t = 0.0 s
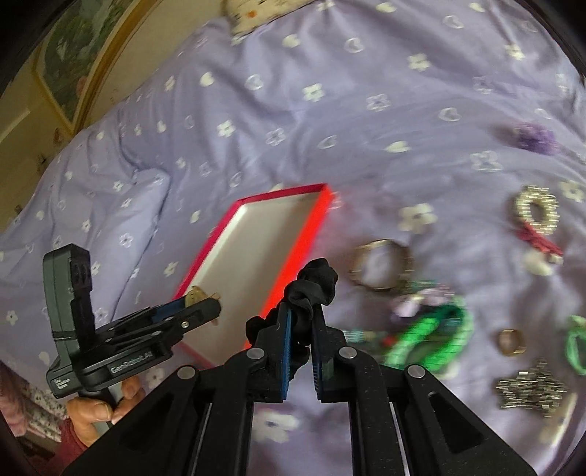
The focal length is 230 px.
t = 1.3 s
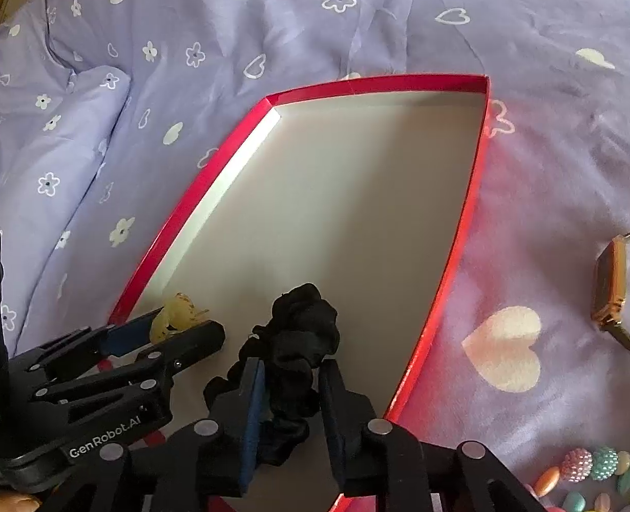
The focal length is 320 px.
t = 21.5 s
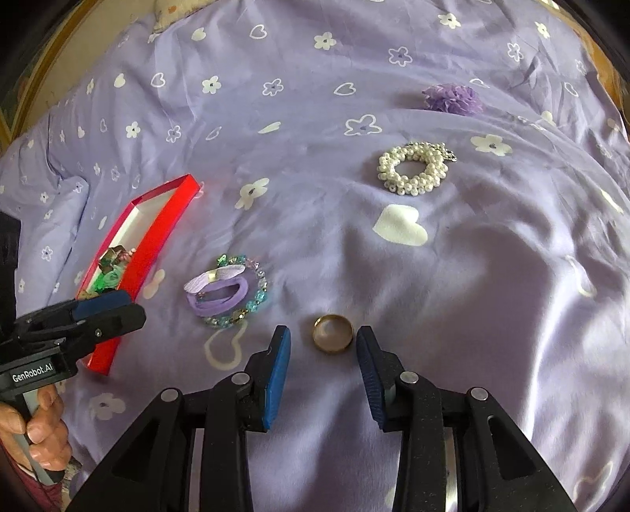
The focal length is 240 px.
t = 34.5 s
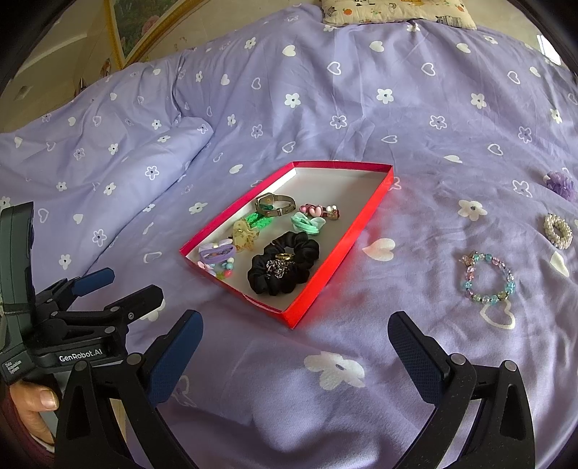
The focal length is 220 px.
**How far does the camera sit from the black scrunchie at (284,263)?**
I'd estimate 9.1 inches.

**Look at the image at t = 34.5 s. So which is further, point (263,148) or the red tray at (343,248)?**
I think point (263,148).

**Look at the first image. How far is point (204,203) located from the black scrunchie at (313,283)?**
Best guess: 20.3 inches.

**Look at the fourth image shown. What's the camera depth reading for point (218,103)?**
Maybe 23.9 inches.

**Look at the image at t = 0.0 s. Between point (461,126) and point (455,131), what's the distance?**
Just about 0.8 inches.

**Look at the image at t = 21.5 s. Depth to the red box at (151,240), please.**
Roughly 9.4 inches.

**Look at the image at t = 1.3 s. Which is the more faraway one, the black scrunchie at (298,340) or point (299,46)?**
Farther: point (299,46)

